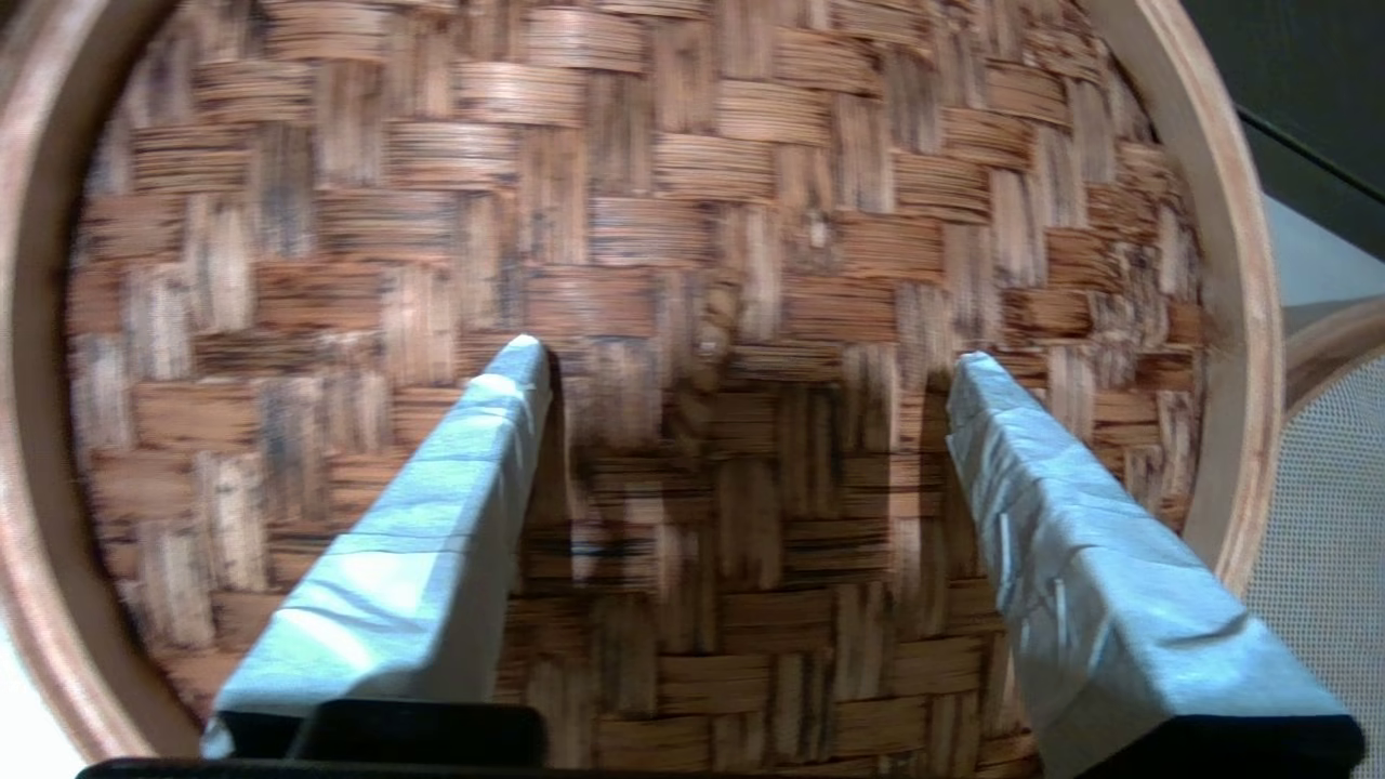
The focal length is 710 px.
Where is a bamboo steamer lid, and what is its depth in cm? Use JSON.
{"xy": [406, 180], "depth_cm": 13.9}
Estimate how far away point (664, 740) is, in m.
0.150
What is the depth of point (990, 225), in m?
0.157
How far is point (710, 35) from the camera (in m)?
0.146
